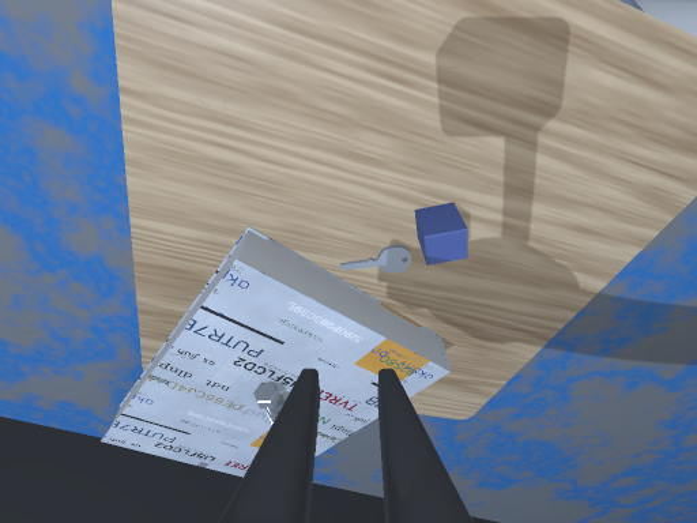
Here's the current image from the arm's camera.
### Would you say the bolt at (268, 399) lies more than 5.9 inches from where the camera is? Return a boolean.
True

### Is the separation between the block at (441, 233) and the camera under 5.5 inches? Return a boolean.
False

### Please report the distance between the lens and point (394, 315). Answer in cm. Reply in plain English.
The camera sees point (394, 315) at a depth of 25.3 centimeters.

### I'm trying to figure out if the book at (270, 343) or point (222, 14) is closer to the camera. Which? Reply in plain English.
Of the book at (270, 343) and point (222, 14), the camera is closer to point (222, 14).

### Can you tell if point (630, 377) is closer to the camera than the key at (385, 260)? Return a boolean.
False

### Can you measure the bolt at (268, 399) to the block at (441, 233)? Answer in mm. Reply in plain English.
The bolt at (268, 399) and the block at (441, 233) sit about 161 millimeters from each other.

